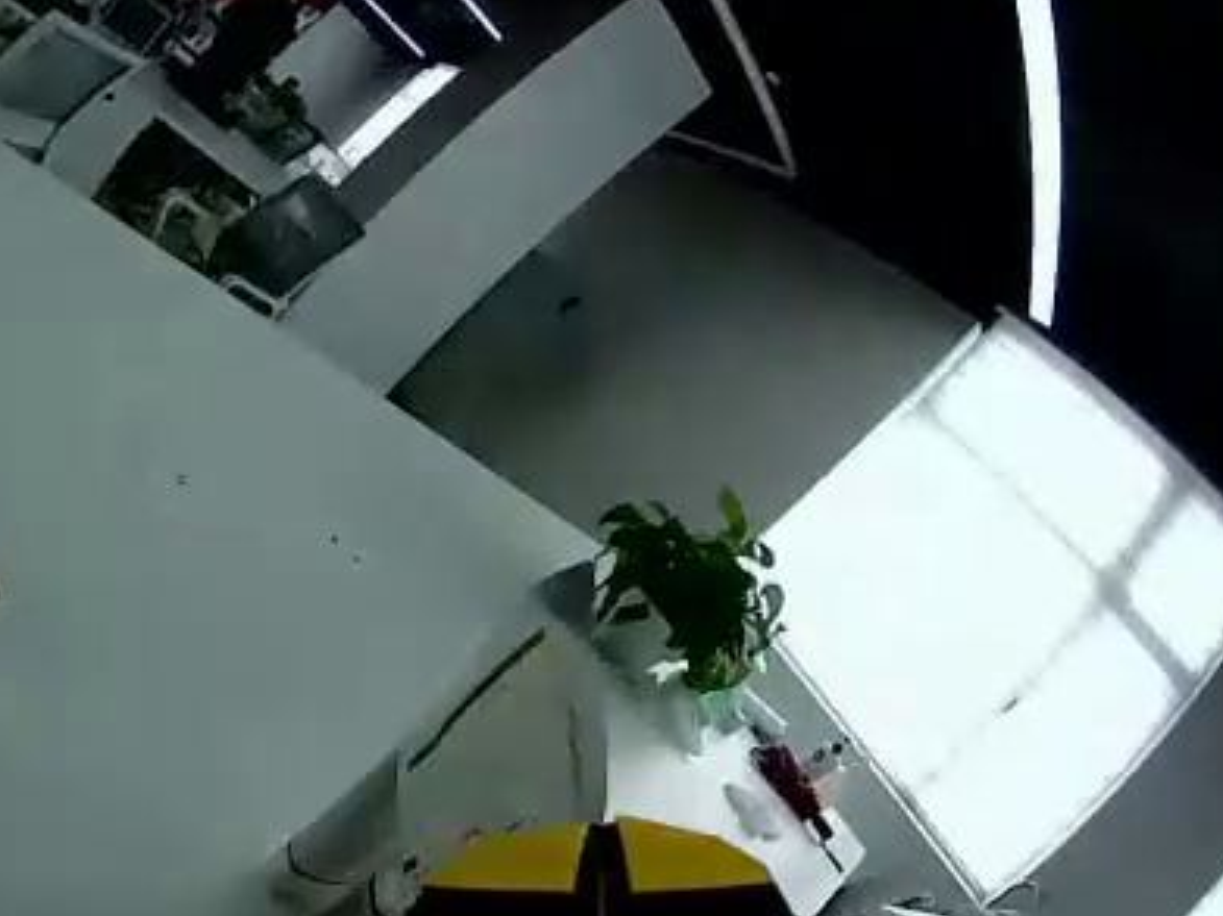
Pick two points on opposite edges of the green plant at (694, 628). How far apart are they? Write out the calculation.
True size ≈ 31.0 cm
Endpoints: (678, 518), (703, 688)
Size in pixels = √((703 - 678)² + (688 - 518)²) = 172 px
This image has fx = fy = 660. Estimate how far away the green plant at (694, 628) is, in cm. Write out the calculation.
Distance = focal length · true size / size in pixels = 660 · 31.0 / 172 = 119.0 cm
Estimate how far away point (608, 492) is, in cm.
308.8
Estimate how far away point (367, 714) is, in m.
0.511
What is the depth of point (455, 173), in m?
2.574
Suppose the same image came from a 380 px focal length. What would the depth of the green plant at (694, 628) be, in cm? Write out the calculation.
Distance = focal length · true size / size in pixels = 380 · 31.0 / 172 = 68.5 cm
